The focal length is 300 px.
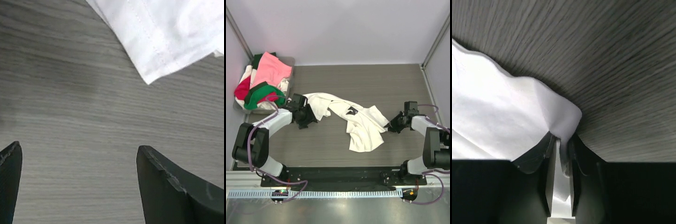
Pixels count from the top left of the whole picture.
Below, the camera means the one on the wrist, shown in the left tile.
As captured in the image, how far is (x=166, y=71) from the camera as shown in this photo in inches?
6.62

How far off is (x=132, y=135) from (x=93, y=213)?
7.1 centimetres

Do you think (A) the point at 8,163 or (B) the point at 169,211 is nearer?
(B) the point at 169,211

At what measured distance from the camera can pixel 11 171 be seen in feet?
0.420

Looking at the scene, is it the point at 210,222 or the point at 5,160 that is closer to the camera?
the point at 210,222

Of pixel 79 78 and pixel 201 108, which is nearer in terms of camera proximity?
pixel 79 78

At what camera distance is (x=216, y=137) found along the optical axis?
0.239 metres

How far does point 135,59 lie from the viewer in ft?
0.533

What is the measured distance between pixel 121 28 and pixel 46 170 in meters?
0.097

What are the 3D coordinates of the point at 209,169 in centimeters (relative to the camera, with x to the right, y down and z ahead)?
(8.1, 4.8, 25.8)

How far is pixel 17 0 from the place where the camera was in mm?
128

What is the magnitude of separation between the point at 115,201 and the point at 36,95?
11.4 centimetres

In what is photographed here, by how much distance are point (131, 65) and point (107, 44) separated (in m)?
0.020

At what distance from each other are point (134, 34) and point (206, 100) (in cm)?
8.5

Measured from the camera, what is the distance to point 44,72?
0.151 metres

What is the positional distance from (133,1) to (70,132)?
80mm

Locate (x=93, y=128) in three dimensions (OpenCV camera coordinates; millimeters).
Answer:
(-11, 10, 183)

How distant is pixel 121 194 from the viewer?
22.8 centimetres

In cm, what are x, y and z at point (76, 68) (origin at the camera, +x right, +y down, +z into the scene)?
(-1.9, -2.3, 15.8)

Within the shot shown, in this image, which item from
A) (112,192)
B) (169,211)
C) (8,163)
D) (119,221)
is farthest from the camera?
(119,221)

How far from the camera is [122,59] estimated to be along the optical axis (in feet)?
0.548

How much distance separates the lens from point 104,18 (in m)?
0.150

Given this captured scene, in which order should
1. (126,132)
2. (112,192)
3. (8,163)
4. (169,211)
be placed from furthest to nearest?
(112,192), (126,132), (8,163), (169,211)
